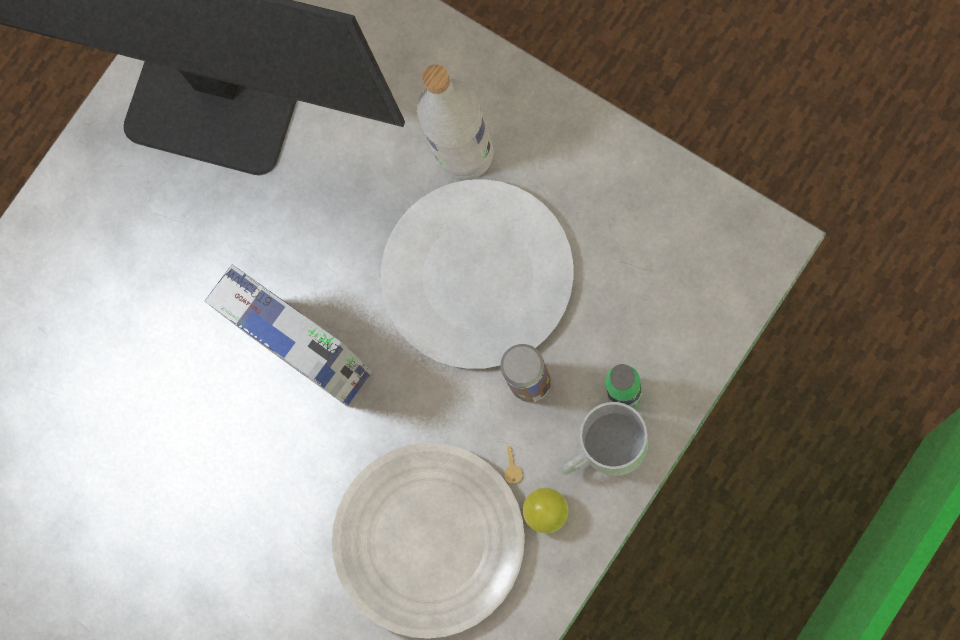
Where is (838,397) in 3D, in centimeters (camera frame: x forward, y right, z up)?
(298.5, 63.6, -13.7)

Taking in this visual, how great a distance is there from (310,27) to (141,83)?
54.5 cm

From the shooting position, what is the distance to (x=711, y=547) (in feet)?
9.70

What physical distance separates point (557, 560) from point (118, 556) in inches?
22.33

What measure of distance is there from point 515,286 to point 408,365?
0.566ft

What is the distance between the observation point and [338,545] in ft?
6.97

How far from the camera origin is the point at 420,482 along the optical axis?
214.5cm

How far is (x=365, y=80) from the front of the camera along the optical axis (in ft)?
6.41

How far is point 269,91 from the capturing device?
213.0 cm

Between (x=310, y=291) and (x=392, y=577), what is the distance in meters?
0.39

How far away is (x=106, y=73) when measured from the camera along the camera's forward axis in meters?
2.31

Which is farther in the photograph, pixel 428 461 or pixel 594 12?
pixel 594 12

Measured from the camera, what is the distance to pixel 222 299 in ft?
6.57

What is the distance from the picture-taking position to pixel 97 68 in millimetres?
3256

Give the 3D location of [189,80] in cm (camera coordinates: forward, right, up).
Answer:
(223.3, -38.5, 31.8)

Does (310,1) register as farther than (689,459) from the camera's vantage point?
No

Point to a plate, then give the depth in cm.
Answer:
(428, 540), 213.1 cm

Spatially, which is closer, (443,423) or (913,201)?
(443,423)
